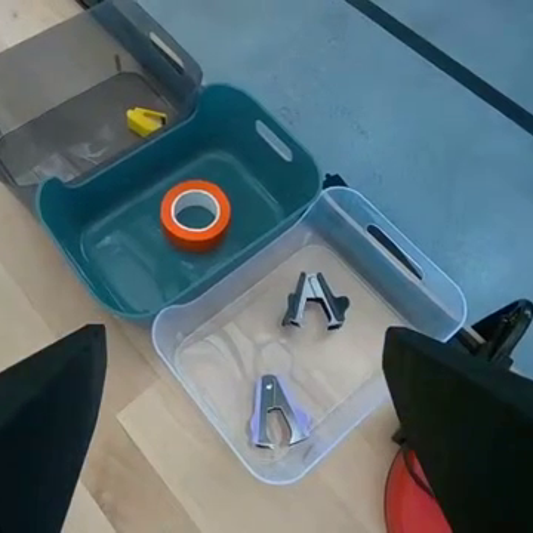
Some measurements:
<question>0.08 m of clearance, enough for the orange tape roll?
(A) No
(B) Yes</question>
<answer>(B)</answer>
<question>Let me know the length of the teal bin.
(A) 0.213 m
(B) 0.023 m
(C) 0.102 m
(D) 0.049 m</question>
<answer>(A)</answer>
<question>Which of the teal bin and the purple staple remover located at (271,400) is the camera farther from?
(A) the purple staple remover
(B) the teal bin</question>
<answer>(B)</answer>
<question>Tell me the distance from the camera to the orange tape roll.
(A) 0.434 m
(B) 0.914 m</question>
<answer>(A)</answer>
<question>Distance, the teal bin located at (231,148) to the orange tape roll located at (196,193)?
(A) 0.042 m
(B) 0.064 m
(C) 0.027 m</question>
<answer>(B)</answer>
